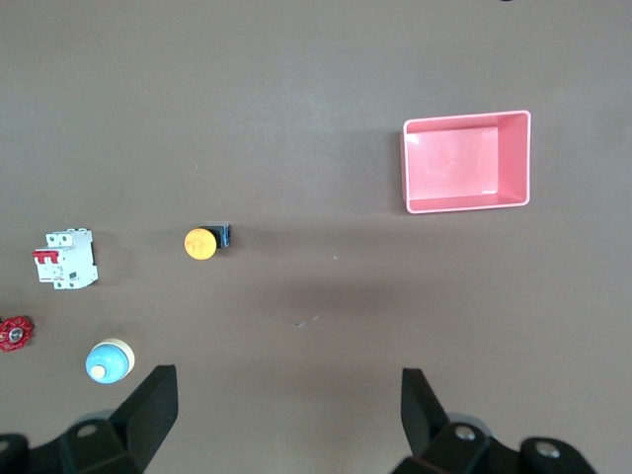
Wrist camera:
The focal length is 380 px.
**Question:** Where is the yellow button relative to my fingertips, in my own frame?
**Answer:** Left by 12.8 centimetres, up by 1.8 centimetres, forward by 30.3 centimetres.

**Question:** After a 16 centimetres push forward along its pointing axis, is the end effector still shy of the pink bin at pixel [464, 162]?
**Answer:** Yes.

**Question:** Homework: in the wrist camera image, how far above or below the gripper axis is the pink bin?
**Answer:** Up by 12.0 centimetres.

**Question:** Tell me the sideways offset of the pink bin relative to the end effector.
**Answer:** Right by 20.8 centimetres.

